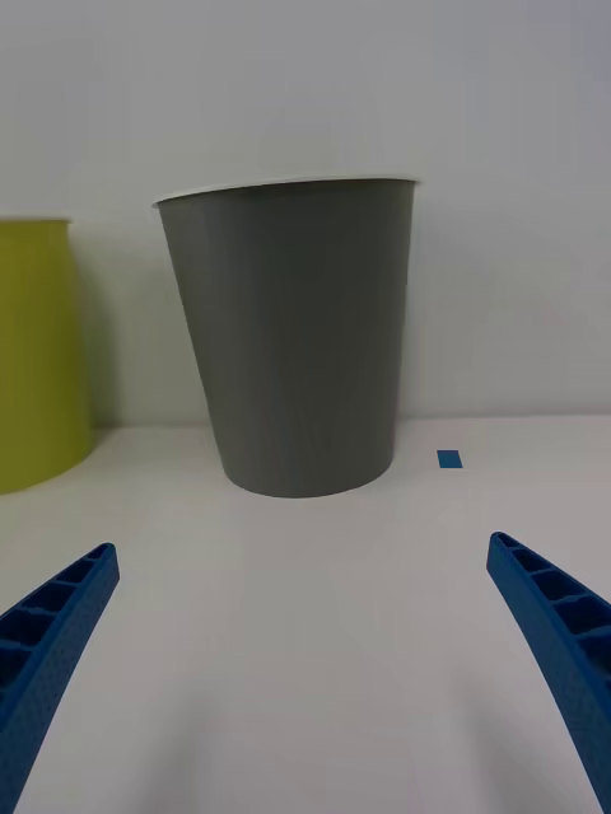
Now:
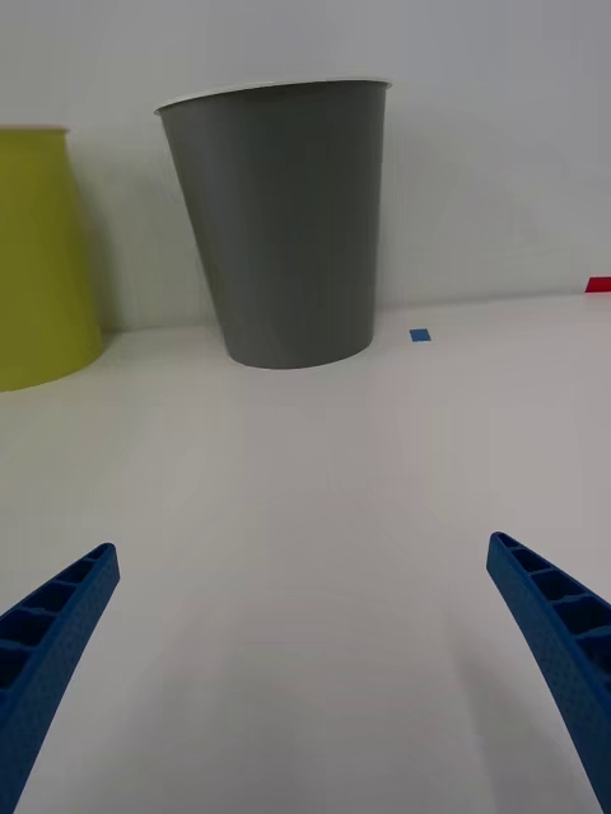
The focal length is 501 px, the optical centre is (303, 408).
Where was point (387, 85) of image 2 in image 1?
[416, 183]
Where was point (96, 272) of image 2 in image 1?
[94, 364]
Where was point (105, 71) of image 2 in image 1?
[117, 163]
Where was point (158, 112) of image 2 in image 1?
[156, 206]
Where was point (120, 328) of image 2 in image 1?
[115, 423]
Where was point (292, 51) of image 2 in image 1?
[314, 146]
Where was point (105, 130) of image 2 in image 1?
[113, 220]
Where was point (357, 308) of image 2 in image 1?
[374, 427]
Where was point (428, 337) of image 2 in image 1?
[458, 462]
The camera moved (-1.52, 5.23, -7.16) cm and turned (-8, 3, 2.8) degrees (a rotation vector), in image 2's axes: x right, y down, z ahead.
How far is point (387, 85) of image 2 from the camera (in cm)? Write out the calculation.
Match in image 1: (416, 183)
Lens distortion: small
Corrected for the turn = (416, 183) rotated by (8, -3, -2.8) degrees = (383, 90)
Shift in y = 90 − 85 = 5 px, too small to triangulate
Depth ≈ 41.6 cm
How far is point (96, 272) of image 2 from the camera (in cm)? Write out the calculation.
Match in image 1: (94, 364)
Lens distortion: small
Corrected for the turn = (94, 364) rotated by (8, -3, -2.8) degrees = (54, 302)
Shift in x = 54 − 96 = -42 px
Pixels from centre = 54 − 303 = -249 px
Depth = (focal length × move right − pixels from centre × move ahead) ÷ shift = (501 × (-1.52) − (-249) × (-7.16)) ÷ (-42) = (-761.52 − 1782.84) ÷ (-42) = -2544.36 ÷ (-42) = 60.6 cm
